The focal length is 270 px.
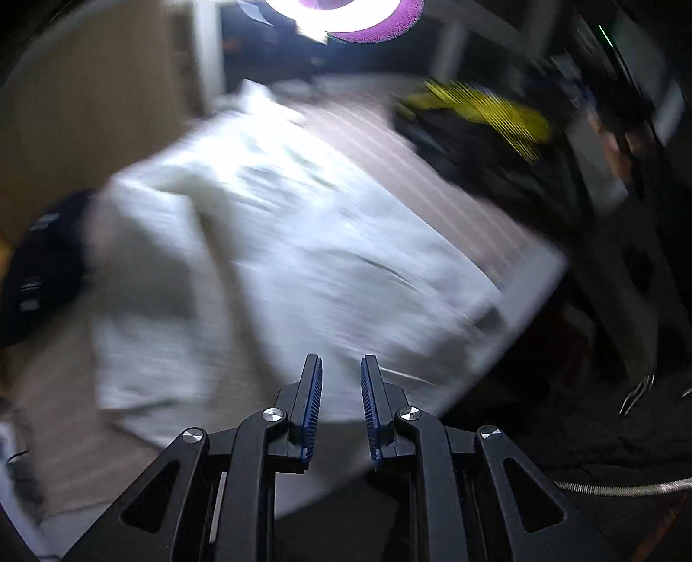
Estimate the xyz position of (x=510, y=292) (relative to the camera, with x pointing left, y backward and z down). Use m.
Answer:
(-0.222, -0.303, 0.001)

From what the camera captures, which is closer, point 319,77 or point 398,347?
point 398,347

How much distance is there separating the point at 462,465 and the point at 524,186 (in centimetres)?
44.0

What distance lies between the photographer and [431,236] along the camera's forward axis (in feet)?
1.09

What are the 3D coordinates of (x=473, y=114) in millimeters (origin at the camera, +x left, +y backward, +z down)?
(-258, -392, -353)

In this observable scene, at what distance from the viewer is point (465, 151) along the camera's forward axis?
0.38 meters

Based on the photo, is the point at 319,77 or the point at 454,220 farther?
the point at 319,77

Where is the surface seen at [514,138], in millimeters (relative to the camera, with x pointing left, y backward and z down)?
(-315, -353, -285)

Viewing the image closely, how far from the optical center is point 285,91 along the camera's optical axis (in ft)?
1.89

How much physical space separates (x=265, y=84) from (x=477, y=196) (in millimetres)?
626

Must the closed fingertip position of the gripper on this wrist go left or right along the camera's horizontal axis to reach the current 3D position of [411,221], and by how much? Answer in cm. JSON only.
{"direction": "right", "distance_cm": 9.2}

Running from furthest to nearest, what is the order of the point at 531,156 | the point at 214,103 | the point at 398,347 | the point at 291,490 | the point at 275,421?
the point at 214,103, the point at 531,156, the point at 398,347, the point at 291,490, the point at 275,421

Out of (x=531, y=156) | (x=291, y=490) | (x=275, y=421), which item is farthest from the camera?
(x=531, y=156)

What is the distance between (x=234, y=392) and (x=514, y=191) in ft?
1.56

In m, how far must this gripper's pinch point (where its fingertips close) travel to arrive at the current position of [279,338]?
0.12

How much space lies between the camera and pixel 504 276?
314 millimetres

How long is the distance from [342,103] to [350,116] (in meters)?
0.10

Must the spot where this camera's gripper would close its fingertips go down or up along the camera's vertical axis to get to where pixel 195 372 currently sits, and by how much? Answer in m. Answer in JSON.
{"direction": "down", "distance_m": 0.041}

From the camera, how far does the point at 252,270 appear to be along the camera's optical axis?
0.868ft

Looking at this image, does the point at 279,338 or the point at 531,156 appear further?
the point at 531,156

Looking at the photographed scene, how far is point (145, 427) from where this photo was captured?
198 millimetres

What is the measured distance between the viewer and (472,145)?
1.253ft

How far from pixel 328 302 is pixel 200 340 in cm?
13.4

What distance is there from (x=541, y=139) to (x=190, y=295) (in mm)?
616

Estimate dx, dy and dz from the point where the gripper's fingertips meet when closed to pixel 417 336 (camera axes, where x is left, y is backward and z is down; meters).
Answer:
(-0.073, -0.124, 0.010)

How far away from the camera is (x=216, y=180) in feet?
0.99

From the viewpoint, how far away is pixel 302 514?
6.42 inches
